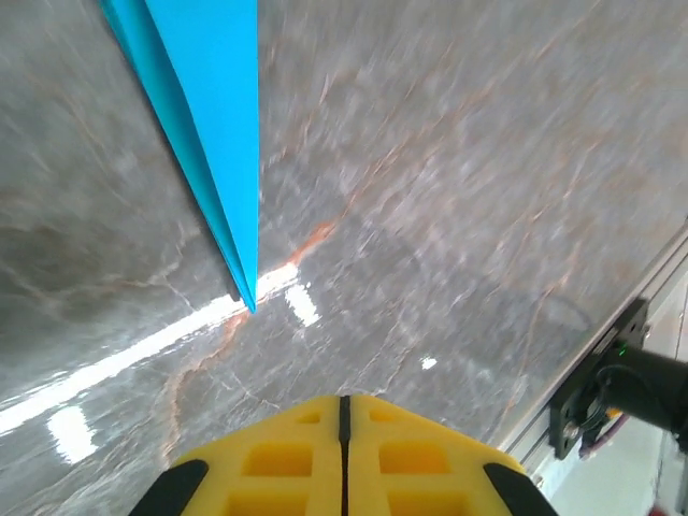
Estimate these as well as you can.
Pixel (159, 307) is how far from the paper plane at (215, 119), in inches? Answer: 2.2 in
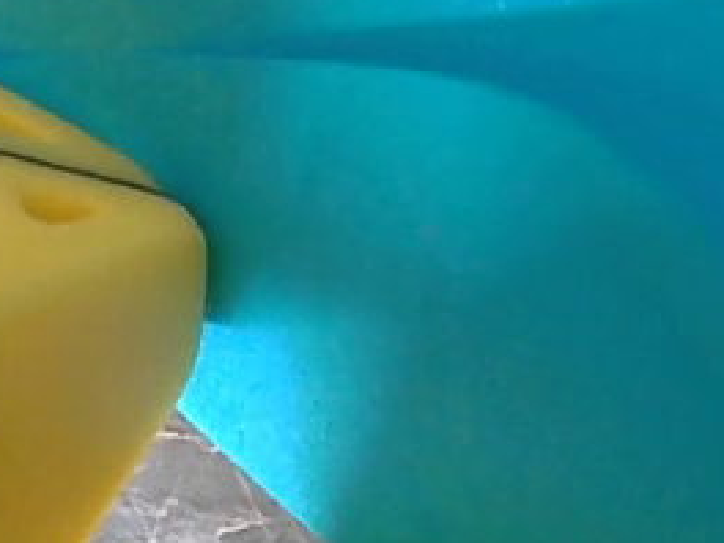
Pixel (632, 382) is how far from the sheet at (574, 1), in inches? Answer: 0.9 in
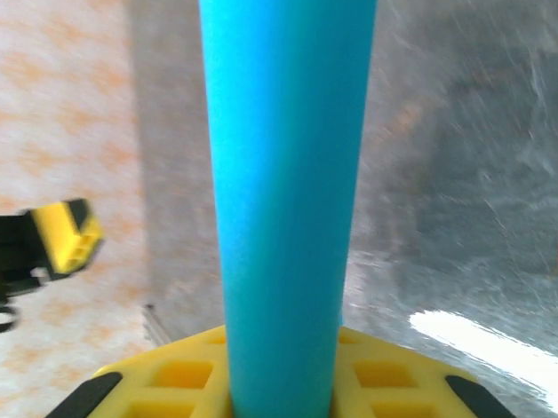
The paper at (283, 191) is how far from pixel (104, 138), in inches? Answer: 27.6 in
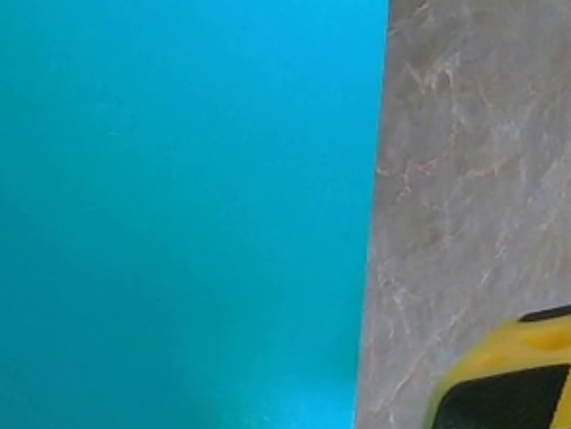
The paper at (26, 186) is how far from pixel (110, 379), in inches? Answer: 0.9 in
